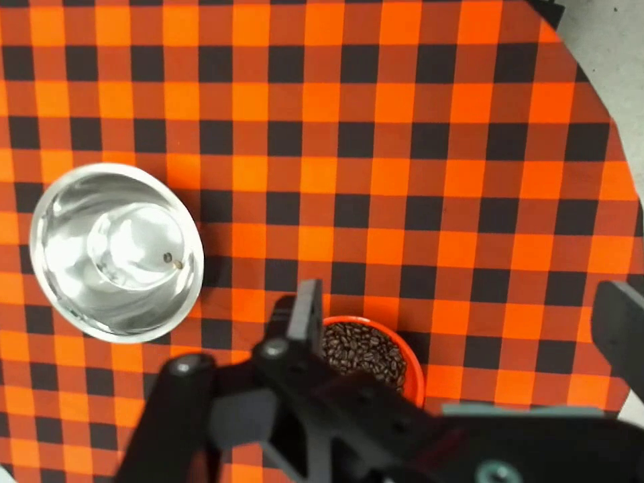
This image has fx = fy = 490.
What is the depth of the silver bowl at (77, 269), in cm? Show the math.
Actual size ≈ 20.1 cm
Edge pixels: (55, 181), (177, 325)
Size in pixels = √((177 - 55)² + (325 - 181)²) = 189 px
Depth = focal length × actual size / size in pixels = 490 × 20.1 / 189 = 52.1 cm
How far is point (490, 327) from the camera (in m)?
0.568
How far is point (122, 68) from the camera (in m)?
0.566
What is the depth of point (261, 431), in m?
0.114
